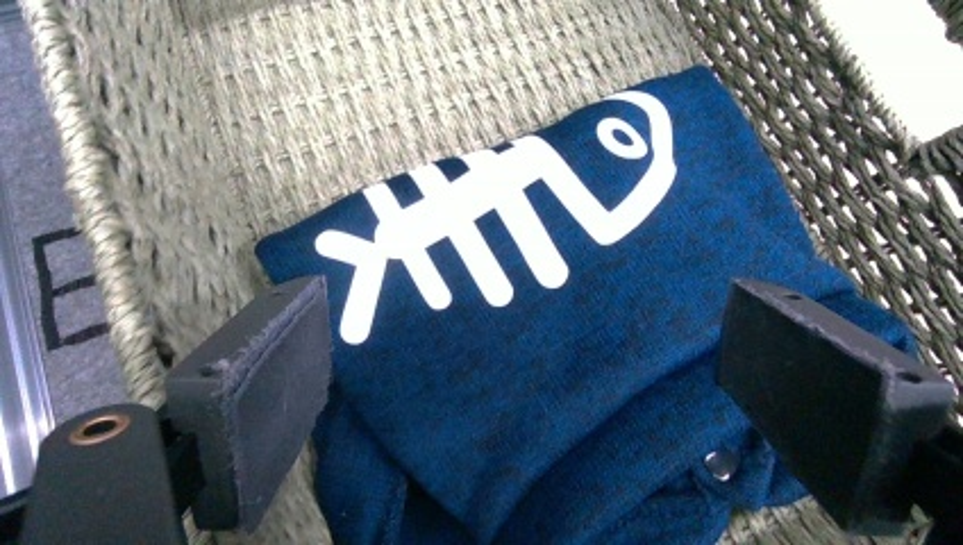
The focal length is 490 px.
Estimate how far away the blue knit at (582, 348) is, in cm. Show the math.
Physical size ~ 19.8 cm
Edges: (318, 448), (818, 260)
Apparent size = sqrt((818 - 318)**2 + (448 - 260)**2) = 534 px
Depth = focal length * physical size / apparent size = 490 * 19.8 / 534 = 18.2 cm
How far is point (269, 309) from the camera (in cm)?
8.2
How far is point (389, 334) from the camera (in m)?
0.177
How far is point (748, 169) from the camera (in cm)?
19.7
